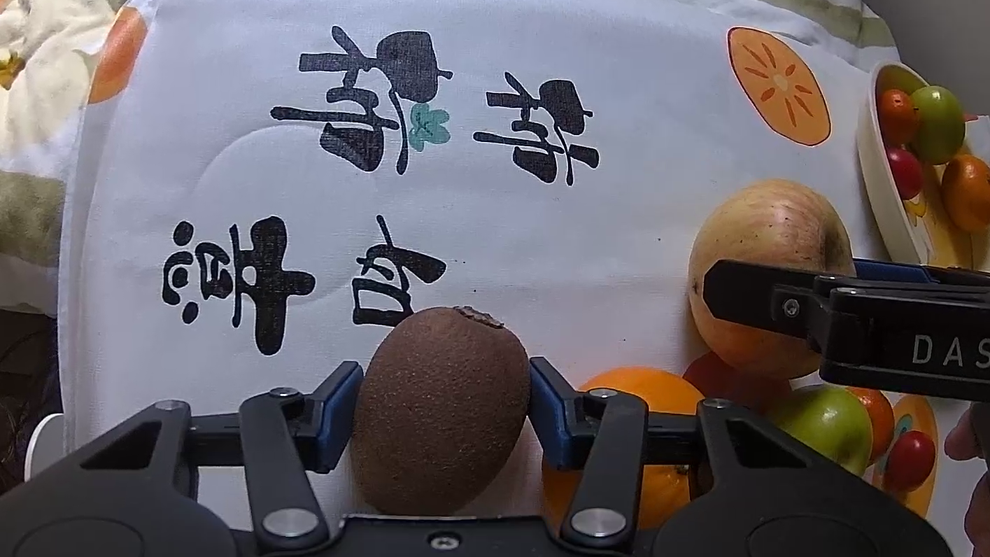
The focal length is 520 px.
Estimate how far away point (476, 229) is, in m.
0.190
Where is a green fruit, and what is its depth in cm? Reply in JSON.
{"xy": [828, 418], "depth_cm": 14.1}
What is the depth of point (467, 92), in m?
0.207
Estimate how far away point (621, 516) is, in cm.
6.2
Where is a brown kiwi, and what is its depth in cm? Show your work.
Location: (447, 383)
Edge pixels: (357, 401), (523, 422)
Apparent size = √((523 − 357)² + (422 − 401)²) = 167 px
Real size ≈ 4.3 cm
Distance from the camera = focal length × real size ÷ apparent size = 520 × 4.3 ÷ 167 = 13.4 cm
